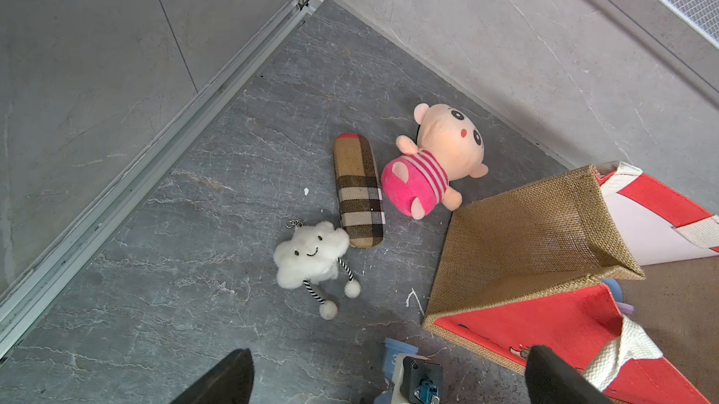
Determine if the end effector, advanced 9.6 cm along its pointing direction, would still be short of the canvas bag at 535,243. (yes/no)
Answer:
Yes
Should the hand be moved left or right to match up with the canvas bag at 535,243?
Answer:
right
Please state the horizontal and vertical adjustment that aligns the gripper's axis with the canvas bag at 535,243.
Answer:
Right 16.2 cm, down 8.6 cm
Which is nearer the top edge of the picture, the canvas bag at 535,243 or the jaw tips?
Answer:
The canvas bag at 535,243
